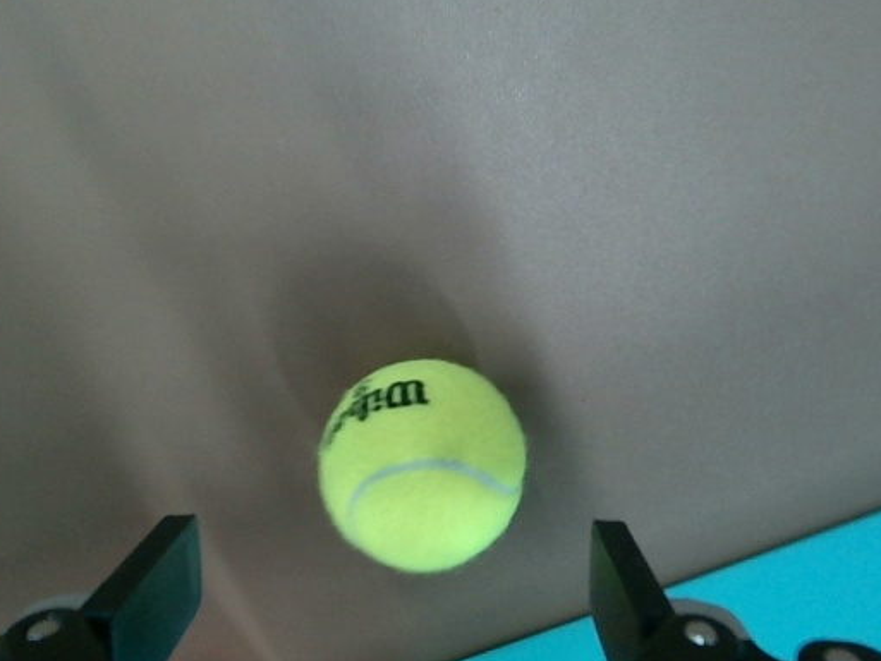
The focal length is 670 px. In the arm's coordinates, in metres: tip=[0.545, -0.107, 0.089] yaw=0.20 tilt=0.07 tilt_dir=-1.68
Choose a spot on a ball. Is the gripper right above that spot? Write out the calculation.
Ball: at (421, 466)
Going straight down, the gripper lands at: (406, 501)
Gap right in the image ~ 0.004 m
Gap up in the image ~ 0.009 m
Image right, in the arm's axes = (cos(yaw), sin(yaw)) = (cos(0.20), sin(0.20)) = (0.980, 0.199)
Image up, in the arm's axes = (-sin(yaw), cos(yaw)) = (-0.199, 0.980)
Move = gap right * image right + gap up * image up = 0.004 * (0.980, 0.199) + 0.009 * (-0.199, 0.980) = (0.002, 0.010) m
Goal = tip + move = (0.545, -0.107) + (0.002, 0.010) = (0.547, -0.097) m
Distance to move = sqrt(0.002**2 + 0.010**2) = 0.010 m
Lined up (within 0.02 m)? 0.010 < 0.02, so yes
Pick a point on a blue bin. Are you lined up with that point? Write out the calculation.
Blue bin: at (871, 584)
Going straight down, the gripper lands at: (406, 501)
Gap right in the image ~ 0.153 m
Gap up in the image ~ -0.049 m
Image right, in the arm's axes = (cos(yaw), sin(yaw)) = (cos(0.20), sin(0.20)) = (0.980, 0.199)
Image up, in the arm's axes = (-sin(yaw), cos(yaw)) = (-0.199, 0.980)
Move = gap right * image right + gap up * image up = 0.153 * (0.980, 0.199) + (-0.049) * (-0.199, 0.980) = (0.160, -0.018) m
Goal = tip + move = (0.545, -0.107) + (0.160, -0.018) = (0.705, -0.125) m
Distance to move = sqrt(0.160**2 + (-0.018)**2) = 0.161 m
Lined up (within 0.02 m)? 0.161 >= 0.02, so no
